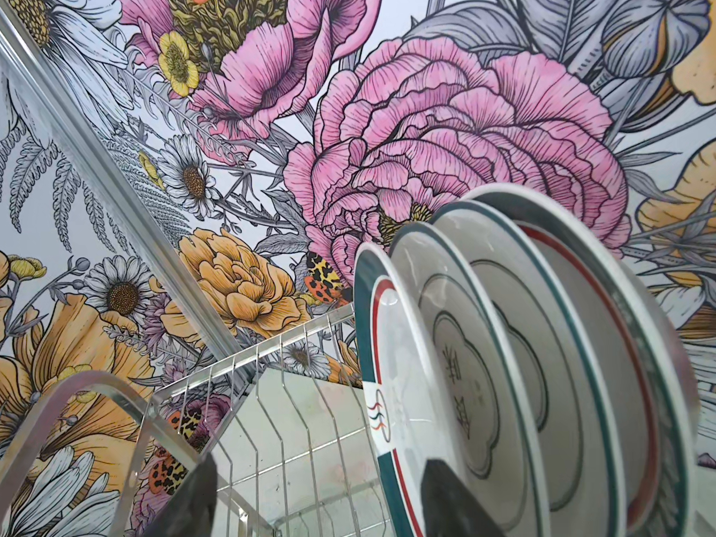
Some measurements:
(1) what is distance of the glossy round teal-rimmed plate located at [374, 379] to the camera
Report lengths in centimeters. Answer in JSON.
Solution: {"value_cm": 26.2}
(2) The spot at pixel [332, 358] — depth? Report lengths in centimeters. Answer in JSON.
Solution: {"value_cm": 65.7}
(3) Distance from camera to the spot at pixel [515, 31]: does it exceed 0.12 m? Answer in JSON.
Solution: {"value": true}
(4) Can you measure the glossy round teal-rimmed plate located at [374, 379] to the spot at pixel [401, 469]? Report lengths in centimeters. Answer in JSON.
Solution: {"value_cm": 5.6}
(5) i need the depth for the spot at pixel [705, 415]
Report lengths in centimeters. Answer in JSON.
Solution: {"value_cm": 41.6}
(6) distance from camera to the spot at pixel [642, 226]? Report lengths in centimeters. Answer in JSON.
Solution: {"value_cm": 32.9}
